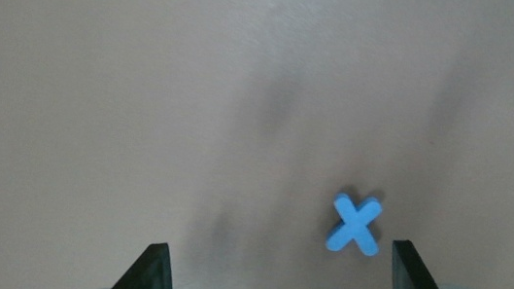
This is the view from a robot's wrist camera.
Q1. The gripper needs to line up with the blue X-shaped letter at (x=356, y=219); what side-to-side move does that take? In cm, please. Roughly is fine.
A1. right 4 cm

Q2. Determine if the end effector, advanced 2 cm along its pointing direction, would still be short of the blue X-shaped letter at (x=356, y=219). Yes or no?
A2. yes

